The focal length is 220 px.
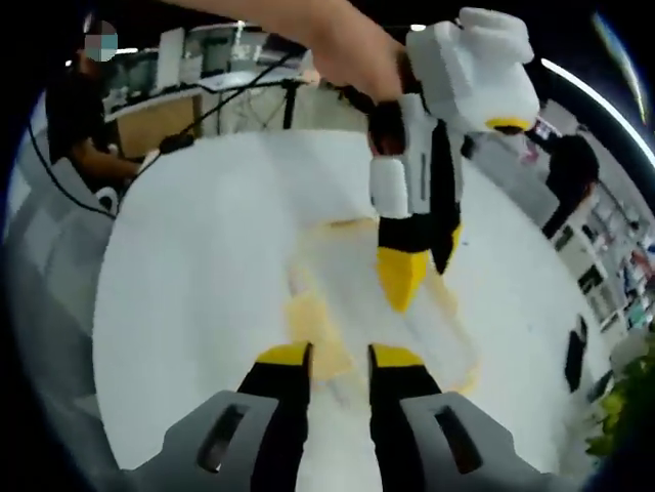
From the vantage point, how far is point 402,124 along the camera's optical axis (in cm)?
9.8

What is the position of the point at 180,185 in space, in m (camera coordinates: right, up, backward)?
(-0.276, 0.112, -0.299)

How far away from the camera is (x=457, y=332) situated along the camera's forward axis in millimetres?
227

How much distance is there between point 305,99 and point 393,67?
4.619 m

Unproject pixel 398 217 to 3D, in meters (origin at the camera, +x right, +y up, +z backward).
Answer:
(0.033, 0.016, -0.111)

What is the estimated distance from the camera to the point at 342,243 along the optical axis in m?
0.284

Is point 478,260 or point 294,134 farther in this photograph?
point 294,134

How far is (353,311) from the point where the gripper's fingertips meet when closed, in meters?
0.096

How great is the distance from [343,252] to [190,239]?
0.658 feet

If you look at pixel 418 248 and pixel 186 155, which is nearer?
pixel 418 248

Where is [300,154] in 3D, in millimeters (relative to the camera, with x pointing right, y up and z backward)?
(-80, 207, -440)

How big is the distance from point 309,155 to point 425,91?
39.5 centimetres

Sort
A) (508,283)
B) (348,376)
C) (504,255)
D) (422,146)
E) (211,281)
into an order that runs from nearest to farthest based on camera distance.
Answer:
(422,146) → (348,376) → (211,281) → (508,283) → (504,255)

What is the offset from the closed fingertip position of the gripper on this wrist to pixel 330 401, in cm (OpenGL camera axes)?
(-1.7, -7.8, -2.9)

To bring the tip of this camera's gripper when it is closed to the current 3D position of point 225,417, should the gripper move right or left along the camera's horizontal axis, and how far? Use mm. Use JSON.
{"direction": "left", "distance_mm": 41}

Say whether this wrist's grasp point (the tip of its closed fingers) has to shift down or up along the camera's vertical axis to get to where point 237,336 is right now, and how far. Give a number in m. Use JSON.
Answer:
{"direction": "down", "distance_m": 0.027}

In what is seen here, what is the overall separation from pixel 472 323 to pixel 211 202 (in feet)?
1.353

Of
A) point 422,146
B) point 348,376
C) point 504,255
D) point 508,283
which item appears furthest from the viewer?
point 504,255

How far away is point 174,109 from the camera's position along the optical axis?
2.992 feet

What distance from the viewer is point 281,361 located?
8.4 cm

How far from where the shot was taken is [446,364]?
0.646 ft

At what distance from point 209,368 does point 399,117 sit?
0.774 feet

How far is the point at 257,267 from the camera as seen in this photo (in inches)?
9.17

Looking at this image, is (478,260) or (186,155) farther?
(186,155)

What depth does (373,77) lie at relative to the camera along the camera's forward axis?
95 mm

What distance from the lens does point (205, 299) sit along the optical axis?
19.0 centimetres

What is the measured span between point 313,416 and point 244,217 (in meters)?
0.253
